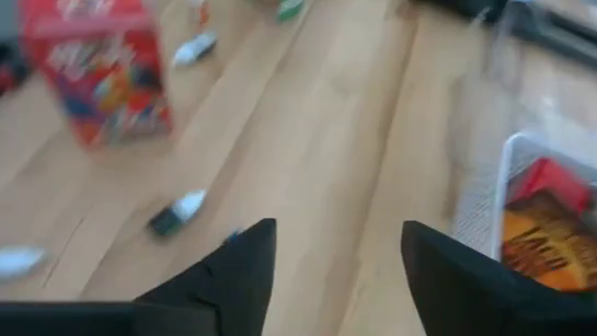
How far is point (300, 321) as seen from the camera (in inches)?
10.63

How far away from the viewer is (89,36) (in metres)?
0.219

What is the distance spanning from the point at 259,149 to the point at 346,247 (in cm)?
12.0

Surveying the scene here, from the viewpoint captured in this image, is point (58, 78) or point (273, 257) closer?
point (273, 257)

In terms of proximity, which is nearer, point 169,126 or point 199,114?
point 169,126

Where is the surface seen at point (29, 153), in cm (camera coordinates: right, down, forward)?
(-21.7, -1.1, 29.3)

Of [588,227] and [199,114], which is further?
[199,114]

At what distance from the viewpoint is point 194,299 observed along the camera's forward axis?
6.1 cm

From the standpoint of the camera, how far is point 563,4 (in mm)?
567

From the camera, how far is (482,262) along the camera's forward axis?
73mm

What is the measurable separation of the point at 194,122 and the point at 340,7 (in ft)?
0.826

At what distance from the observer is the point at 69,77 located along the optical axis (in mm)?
237

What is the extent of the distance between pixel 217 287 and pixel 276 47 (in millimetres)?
370

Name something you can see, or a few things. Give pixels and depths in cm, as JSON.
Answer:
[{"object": "red packet", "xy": [100, 61], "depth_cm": 23.6}]

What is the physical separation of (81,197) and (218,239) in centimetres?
11.1

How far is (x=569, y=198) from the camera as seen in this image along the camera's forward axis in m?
0.267

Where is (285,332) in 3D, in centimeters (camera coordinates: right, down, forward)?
(-1.0, 12.3, 26.5)

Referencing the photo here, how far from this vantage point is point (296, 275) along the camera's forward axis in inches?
11.24
